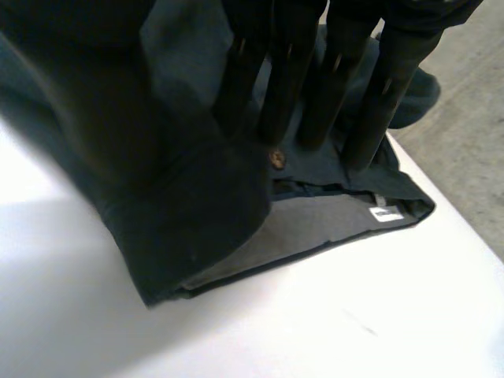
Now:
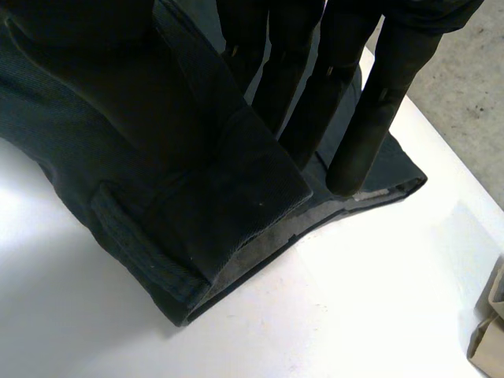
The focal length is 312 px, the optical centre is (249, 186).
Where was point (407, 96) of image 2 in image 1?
[427, 177]
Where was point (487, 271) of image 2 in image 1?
out of view
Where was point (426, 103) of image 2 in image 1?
[448, 186]
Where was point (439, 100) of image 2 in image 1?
[461, 184]
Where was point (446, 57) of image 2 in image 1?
[466, 142]
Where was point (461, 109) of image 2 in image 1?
[486, 194]
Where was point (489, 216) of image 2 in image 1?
out of view
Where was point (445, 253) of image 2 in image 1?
out of view
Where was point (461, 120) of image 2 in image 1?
[487, 206]
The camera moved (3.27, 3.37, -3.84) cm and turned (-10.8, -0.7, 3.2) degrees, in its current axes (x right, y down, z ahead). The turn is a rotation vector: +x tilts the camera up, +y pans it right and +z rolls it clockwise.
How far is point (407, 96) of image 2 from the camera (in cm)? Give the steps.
Same point in image 1: (427, 177)
Lens distortion: small
Corrected for the turn = (427, 177) rotated by (10.8, 0.7, -3.2) degrees = (434, 106)
Shift in x = 434 - 407 = 27 px
Pixels from centre = 434 - 249 = 185 px
Depth = (focal length * move right - pixels from centre * move ahead) / shift = (312 * 3.27 - 185 * (-3.84)) / 27 = (1020.24 - (-710.4)) / 27 = 1730.64 / 27 = 64.1 cm
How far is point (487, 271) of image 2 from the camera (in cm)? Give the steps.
Same point in image 1: out of view, so can't triangulate
Estimated depth ≈ 36.6 cm
